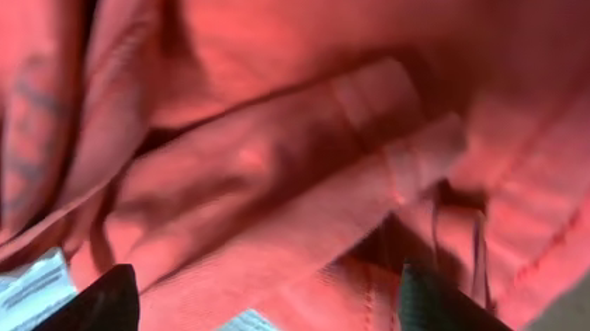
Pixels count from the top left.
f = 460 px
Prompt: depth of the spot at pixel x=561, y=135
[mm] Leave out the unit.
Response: 126

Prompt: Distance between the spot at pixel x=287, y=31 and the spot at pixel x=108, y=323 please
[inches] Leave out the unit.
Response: 3.8

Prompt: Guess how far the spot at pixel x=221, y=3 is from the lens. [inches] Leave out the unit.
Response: 5.5

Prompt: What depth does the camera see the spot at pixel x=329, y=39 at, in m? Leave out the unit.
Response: 0.135

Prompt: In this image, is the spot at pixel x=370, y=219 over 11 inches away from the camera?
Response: no

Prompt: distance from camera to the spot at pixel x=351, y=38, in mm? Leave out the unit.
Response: 133

